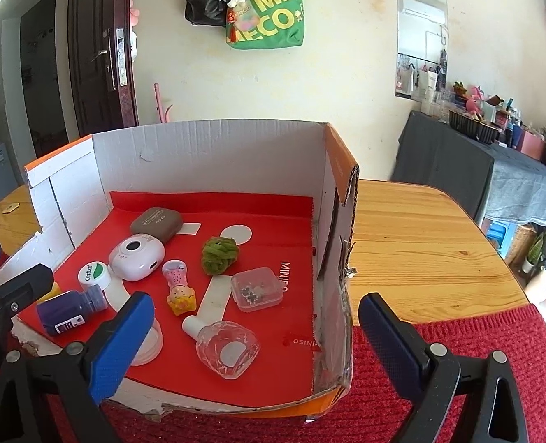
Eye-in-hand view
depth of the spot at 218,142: 23 cm.
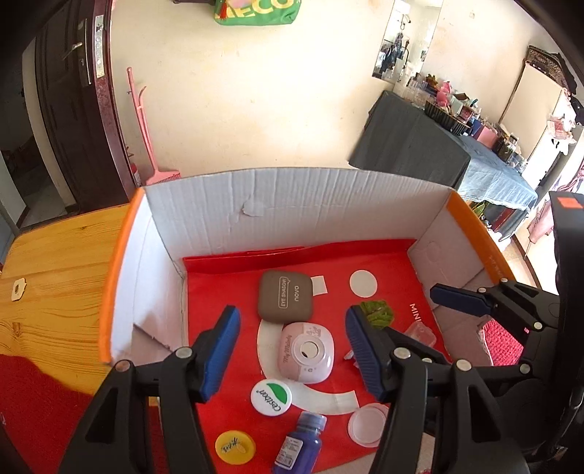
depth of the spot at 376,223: 21 cm.
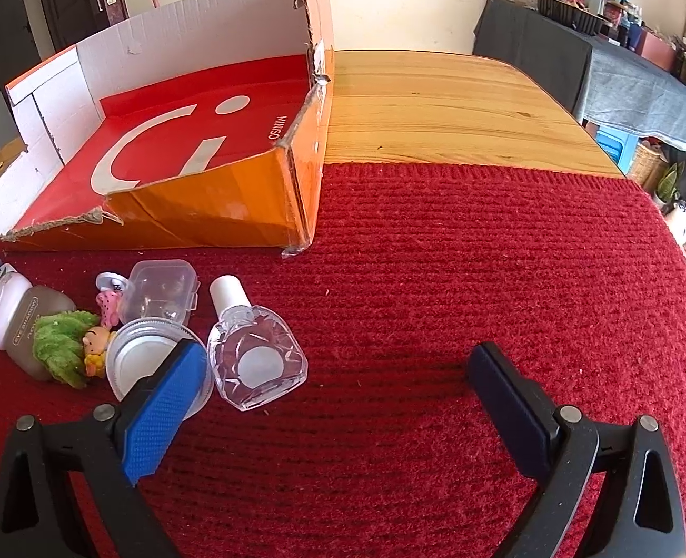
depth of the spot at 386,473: 10 cm.
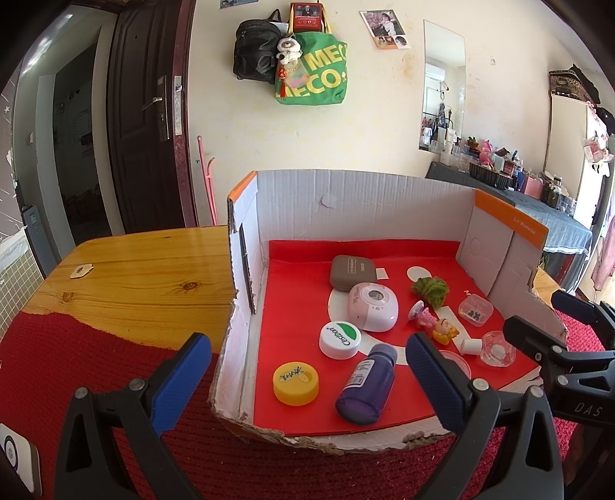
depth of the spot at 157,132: 65 cm.
